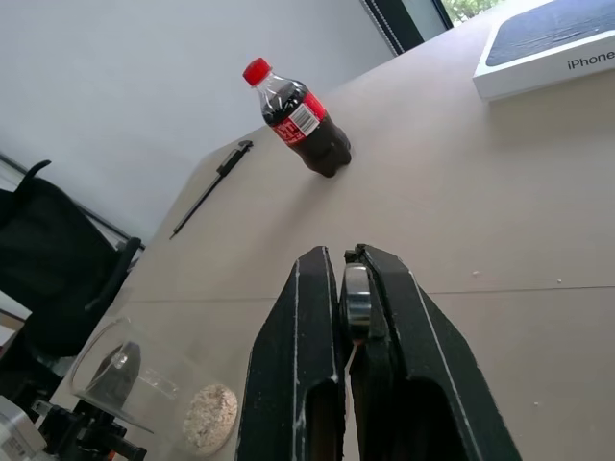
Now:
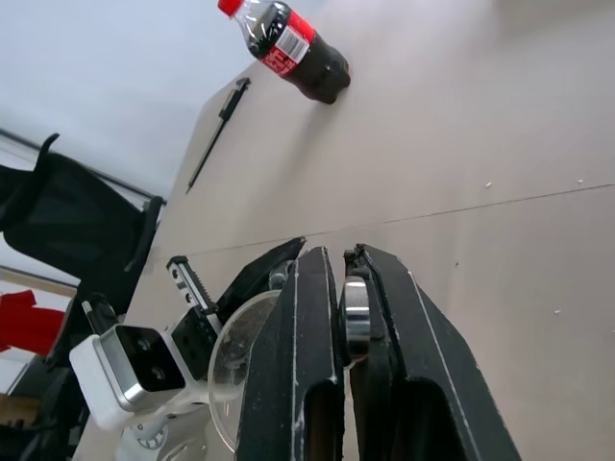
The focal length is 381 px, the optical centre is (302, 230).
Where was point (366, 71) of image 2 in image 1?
[367, 154]
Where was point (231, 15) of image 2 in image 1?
[253, 85]
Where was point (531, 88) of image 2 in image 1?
[518, 193]
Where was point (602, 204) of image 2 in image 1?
[580, 304]
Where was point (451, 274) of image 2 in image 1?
hidden
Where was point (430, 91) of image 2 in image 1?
[426, 181]
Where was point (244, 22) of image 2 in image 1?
[264, 93]
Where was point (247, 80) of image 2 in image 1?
[250, 143]
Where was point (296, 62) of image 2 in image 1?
[305, 135]
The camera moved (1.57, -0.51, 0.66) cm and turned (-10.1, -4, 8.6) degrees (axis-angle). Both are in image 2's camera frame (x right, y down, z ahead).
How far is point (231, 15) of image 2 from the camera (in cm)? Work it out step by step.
Match in image 1: (253, 85)
Lens distortion: small
Without the rotation = (253, 85) rotated by (10.1, 4, -8.6) degrees = (249, 12)
Shift in x = 249 - 231 = 18 px
Pixels from centre = 249 - 302 = -53 px
Depth = (focal length · move right - pixels from centre · move ahead) / shift = (381 · 1.57 - (-53) · 0.66) / 18 = (598.17 - (-34.98)) / 18 = 633.15 / 18 = 35.2 cm
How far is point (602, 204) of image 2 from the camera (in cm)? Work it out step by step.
Match in image 1: (580, 304)
Lens distortion: small
Without the rotation = (580, 304) rotated by (10.1, 4, -8.6) degrees = (623, 192)
Shift in x = 623 - 602 = 21 px
Pixels from centre = 623 - 302 = 321 px
Depth = (focal length · move right - pixels from centre · move ahead) / shift = (381 · 1.57 - 321 · 0.66) / 21 = (598.17 - 211.86) / 21 = 386.31 / 21 = 18.4 cm
